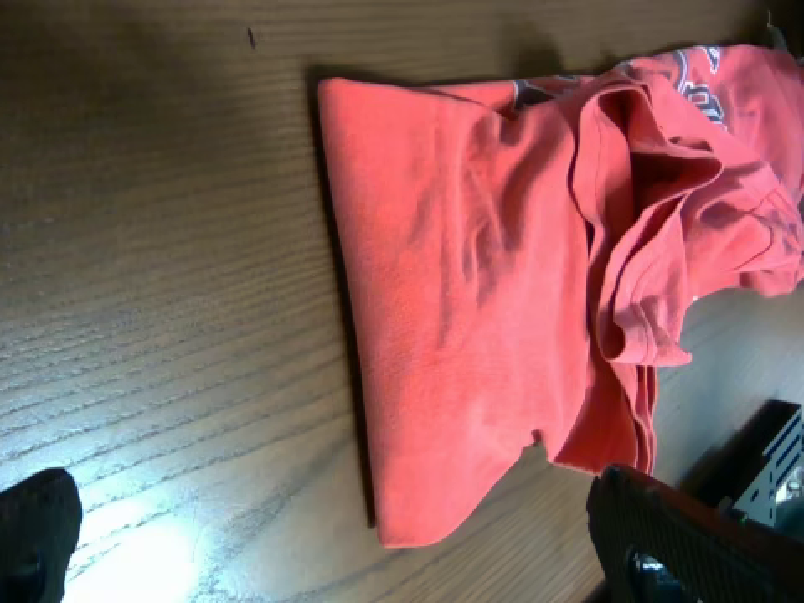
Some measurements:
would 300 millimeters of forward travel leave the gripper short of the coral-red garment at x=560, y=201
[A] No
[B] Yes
A
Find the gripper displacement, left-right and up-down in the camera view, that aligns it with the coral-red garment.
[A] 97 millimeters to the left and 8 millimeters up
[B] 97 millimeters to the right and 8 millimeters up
B
